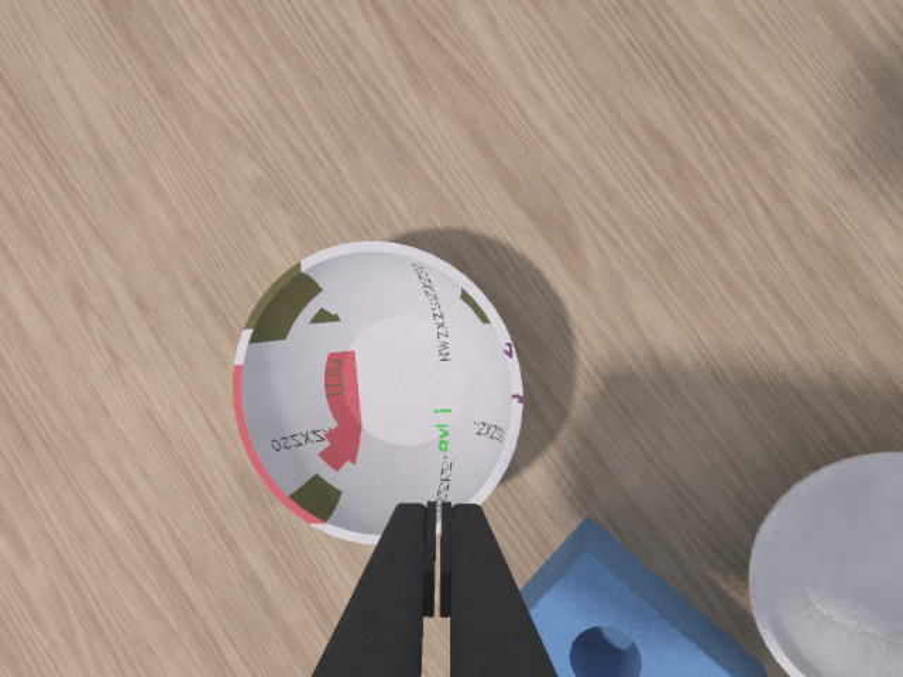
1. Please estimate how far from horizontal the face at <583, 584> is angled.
0°.
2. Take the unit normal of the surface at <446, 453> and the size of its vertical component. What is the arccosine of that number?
48°.
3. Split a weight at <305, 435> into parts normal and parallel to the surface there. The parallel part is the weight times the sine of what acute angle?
55°.
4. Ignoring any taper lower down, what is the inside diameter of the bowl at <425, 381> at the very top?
9.2cm.
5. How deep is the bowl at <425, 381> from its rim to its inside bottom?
3.6cm.
